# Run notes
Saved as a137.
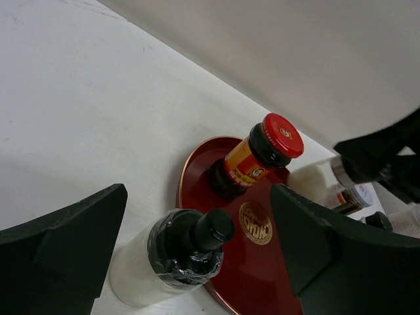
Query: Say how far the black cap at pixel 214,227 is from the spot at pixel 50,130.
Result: 237 mm
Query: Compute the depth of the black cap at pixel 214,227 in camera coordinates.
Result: 168 mm
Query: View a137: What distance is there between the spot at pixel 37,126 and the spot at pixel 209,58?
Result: 418 mm
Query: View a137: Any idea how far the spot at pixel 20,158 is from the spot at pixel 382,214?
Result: 550 mm
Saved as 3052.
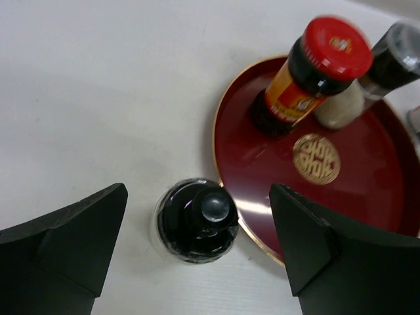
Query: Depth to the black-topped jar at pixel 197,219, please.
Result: 144 mm
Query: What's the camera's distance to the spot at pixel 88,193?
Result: 265 mm
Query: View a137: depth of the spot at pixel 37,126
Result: 286 mm
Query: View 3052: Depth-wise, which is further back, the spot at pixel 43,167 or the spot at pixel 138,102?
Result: The spot at pixel 138,102
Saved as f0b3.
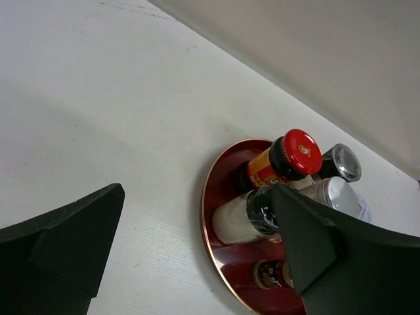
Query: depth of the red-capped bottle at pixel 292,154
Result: 327 mm
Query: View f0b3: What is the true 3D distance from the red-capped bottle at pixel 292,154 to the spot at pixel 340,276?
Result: 265 mm
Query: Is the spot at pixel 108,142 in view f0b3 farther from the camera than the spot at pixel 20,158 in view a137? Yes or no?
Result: Yes
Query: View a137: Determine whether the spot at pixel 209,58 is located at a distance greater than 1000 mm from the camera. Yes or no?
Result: No
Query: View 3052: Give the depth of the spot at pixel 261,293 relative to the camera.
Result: 272 mm
